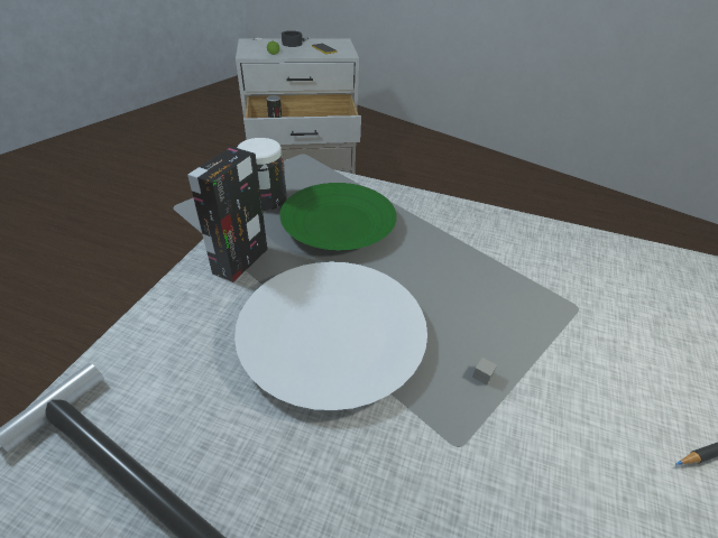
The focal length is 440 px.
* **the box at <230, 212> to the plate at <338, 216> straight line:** 24 centimetres.
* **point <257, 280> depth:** 68 centimetres.
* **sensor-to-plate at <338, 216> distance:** 80 centimetres.
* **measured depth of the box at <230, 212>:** 61 centimetres.
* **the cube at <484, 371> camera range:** 55 centimetres.
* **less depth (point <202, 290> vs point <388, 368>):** Point <388, 368>.
